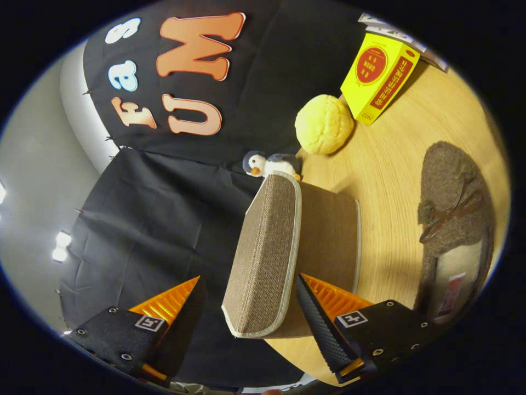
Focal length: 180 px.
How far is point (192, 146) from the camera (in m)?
0.997
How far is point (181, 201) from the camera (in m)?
1.023
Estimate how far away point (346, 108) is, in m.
0.310
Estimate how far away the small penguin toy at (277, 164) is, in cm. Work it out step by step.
Actual span ~ 20.2 cm
Opposite edges: (242, 162), (301, 167)
Span in pixels = sqrt((301 - 242)**2 + (167 - 162)**2) = 59 px
Depth = focal length * actual span / span in pixels = 180 * 20.2 / 59 = 61.6 cm
